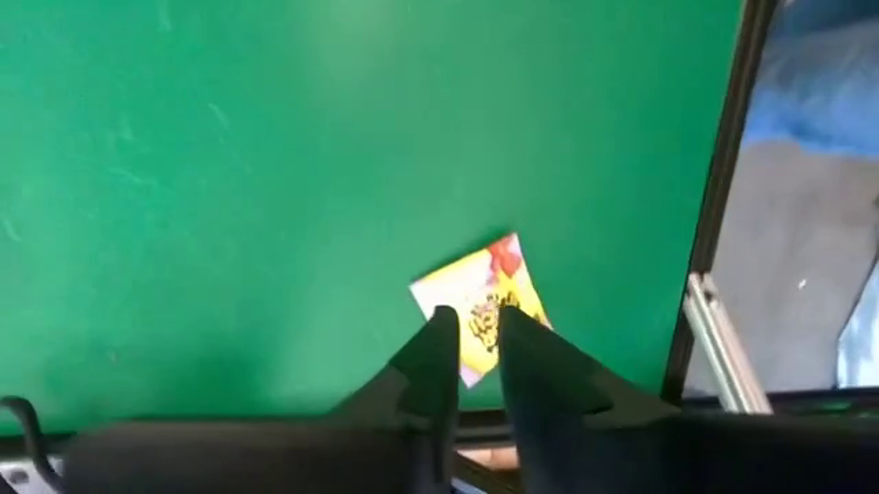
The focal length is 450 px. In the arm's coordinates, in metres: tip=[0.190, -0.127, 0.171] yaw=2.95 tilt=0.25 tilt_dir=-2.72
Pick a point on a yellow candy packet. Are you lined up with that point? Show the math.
Yellow candy packet: at (484, 281)
Spot straight below the gripper: (401, 224)
Offset right in the picture ≈ 0.052 m
Offset up in the picture ≈ -0.038 m
Picture right, in the arm's axes = (cos(yaw), sin(yaw)) = (cos(2.95), sin(2.95)) = (-0.982, 0.190)
Picture up, in the arm's axes = (-sin(yaw), cos(yaw)) = (-0.190, -0.982)
Move = offset right × picture right + offset up × picture up = 0.052 × (-0.982, 0.190) + (-0.038) × (-0.190, -0.982) = (-0.044, 0.047) m
New position = tip + move = (0.190, -0.127) + (-0.044, 0.047) = (0.146, -0.080) m
Length of the move = √((-0.044)² + 0.047²) = 0.064 m
Lined up (within 0.02 m)? 0.064 ≥ 0.02, so no
